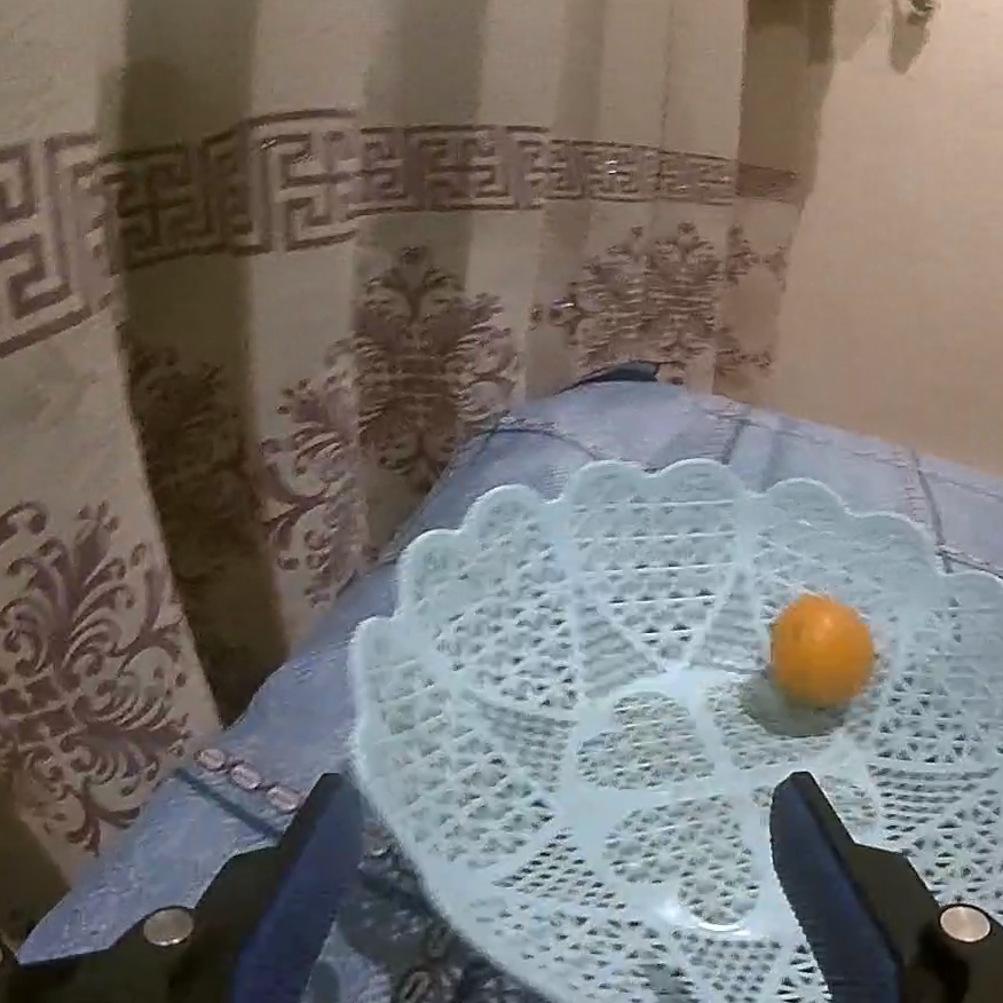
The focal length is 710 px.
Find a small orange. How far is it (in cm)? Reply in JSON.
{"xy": [819, 637], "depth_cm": 21.9}
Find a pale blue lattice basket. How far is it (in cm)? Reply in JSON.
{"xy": [570, 741], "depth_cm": 22.1}
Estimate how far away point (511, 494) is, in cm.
23.2
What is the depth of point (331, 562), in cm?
28.0
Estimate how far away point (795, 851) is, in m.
0.102
